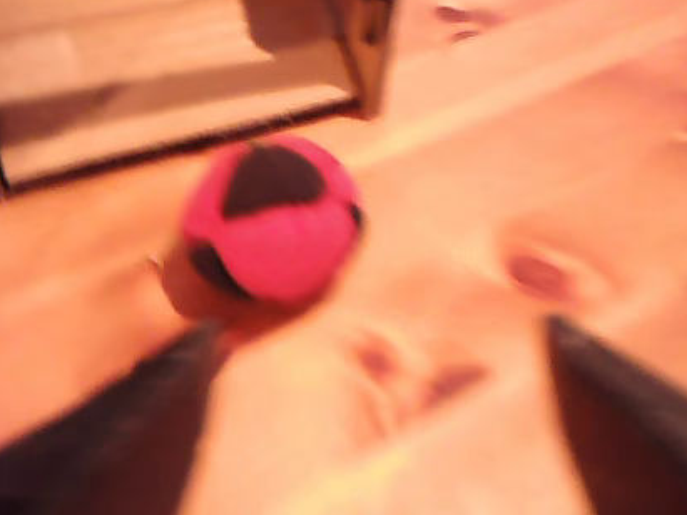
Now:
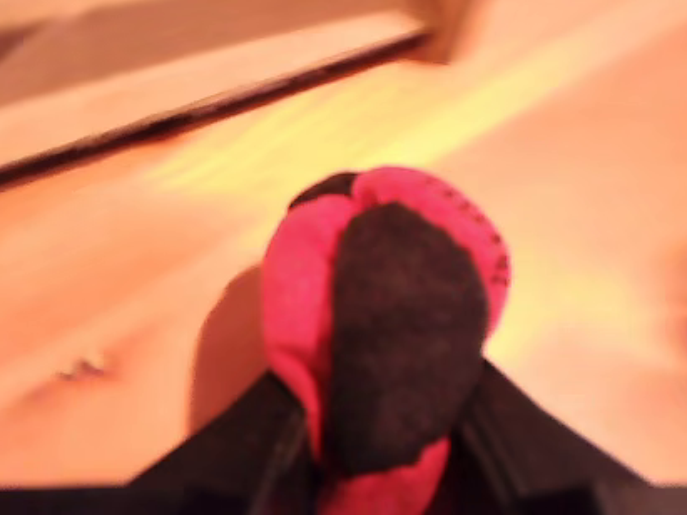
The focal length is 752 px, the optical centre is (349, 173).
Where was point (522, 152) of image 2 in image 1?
[415, 169]
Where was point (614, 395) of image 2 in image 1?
[459, 293]
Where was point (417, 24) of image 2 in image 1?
[348, 92]
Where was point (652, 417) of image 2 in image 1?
[481, 305]
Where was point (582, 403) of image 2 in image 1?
[439, 296]
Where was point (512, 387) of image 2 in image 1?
on the gripper
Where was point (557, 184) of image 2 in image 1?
[436, 186]
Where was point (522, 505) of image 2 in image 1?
on the gripper
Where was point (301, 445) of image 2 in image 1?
on the gripper
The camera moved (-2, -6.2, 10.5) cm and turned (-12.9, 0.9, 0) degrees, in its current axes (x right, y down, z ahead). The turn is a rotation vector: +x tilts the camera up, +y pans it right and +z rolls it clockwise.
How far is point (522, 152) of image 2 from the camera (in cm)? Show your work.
In image 1: (415, 169)
Lens distortion: small
With the camera's turn undone = (415, 169) rotated by (12.9, -0.9, 0) degrees = (405, -3)
Disparity in y = -3 - 152 = -155 px
Pixels from centre = -3 - 173 = -176 px
Depth = (focal length * move down - pixels from centre * move ahead) / disparity = (752 * (-6.2) - (-176) * 10.5) / (-155) = (-4662.4 - (-1848)) / (-155) = -2814.4 / (-155) = 18.2 cm
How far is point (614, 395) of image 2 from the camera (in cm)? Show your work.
In image 1: (459, 293)
Lens distortion: small
With the camera's turn undone = (459, 293) rotated by (12.9, -0.9, 0) degrees = (446, 123)
Disparity in y = 123 - 395 = -272 px
Pixels from centre = 123 - 173 = -50 px
Depth = (focal length * move down - pixels from centre * move ahead) / disparity = (752 * (-6.2) - (-50) * 10.5) / (-272) = (-4662.4 - (-525)) / (-272) = -4137.4 / (-272) = 15.2 cm
